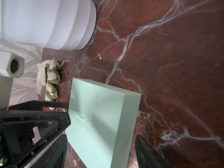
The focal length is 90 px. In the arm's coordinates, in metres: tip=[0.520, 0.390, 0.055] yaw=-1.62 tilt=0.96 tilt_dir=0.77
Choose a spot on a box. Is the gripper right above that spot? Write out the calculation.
Box: at (99, 101)
Where the gripper would land: (101, 138)
Offset right in the image ≈ -0.002 m
Offset up in the image ≈ 0.034 m
Image right, in the arm's axes = (cos(yaw), sin(yaw)) = (cos(-1.62), sin(-1.62)) = (-0.049, -0.999)
Image up, in the arm's axes = (-sin(yaw), cos(yaw)) = (0.999, -0.049)
Move = offset right × image right + offset up × image up = -0.002 × (-0.049, -0.999) + 0.034 × (0.999, -0.049) = (0.034, 0.000) m
New position = tip + move = (0.520, 0.390) + (0.034, 0.000) = (0.554, 0.390) m
Length of the move = √(0.034² + 0.000²) = 0.034 m
Lined up (within 0.02 m)? 0.034 ≥ 0.02, so no
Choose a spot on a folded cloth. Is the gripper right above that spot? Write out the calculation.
Folded cloth: at (50, 81)
Where the gripper would land: (101, 138)
Offset right in the image ≈ -0.249 m
Offset up in the image ≈ 0.085 m
Image right, in the arm's axes = (cos(yaw), sin(yaw)) = (cos(-1.62), sin(-1.62)) = (-0.049, -0.999)
Image up, in the arm's axes = (-sin(yaw), cos(yaw)) = (0.999, -0.049)
Move = offset right × image right + offset up × image up = -0.249 × (-0.049, -0.999) + 0.085 × (0.999, -0.049) = (0.097, 0.245) m
New position = tip + move = (0.520, 0.390) + (0.097, 0.245) = (0.617, 0.635) m
Length of the move = √(0.097² + 0.245²) = 0.264 m
Lined up (within 0.02 m)? 0.264 ≥ 0.02, so no
